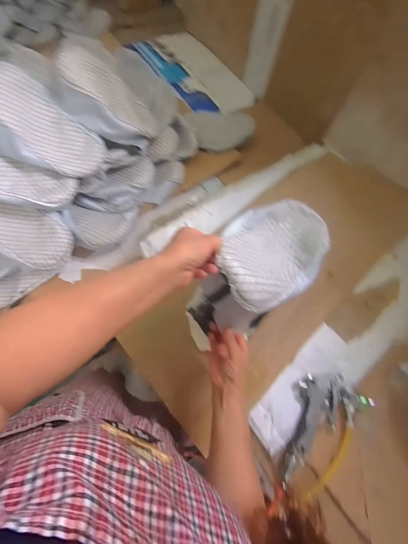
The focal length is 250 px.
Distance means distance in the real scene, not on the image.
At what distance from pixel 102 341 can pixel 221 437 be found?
0.883 feet

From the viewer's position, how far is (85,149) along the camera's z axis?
723mm

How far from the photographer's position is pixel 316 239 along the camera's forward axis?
53.7 cm

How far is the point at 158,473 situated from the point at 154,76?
1330mm

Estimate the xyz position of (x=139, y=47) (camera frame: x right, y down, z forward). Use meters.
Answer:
(-0.318, -1.104, 1.252)

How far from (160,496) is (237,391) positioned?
0.845ft

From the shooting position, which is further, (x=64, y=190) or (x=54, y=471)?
(x=64, y=190)

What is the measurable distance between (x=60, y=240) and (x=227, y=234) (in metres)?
0.53

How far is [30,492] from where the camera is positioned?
0.511 feet

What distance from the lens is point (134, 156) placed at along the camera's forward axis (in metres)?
0.83

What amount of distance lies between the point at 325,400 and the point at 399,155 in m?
0.82

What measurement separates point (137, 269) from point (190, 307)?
11.24 inches

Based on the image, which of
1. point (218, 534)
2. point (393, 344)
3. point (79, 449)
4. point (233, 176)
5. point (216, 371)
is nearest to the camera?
point (79, 449)

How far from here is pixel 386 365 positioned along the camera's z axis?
0.56 m

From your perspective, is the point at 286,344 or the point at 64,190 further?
the point at 64,190

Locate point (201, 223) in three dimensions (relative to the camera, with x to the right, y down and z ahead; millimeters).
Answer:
(-8, -144, 750)

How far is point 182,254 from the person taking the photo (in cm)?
31.1

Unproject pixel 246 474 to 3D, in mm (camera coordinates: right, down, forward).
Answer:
(62, 295, 371)

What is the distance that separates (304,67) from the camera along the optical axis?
2.887 ft

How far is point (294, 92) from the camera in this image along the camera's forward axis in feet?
3.21

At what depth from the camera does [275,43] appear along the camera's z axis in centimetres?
96.4

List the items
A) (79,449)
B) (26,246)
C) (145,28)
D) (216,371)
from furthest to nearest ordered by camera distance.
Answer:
1. (145,28)
2. (26,246)
3. (216,371)
4. (79,449)
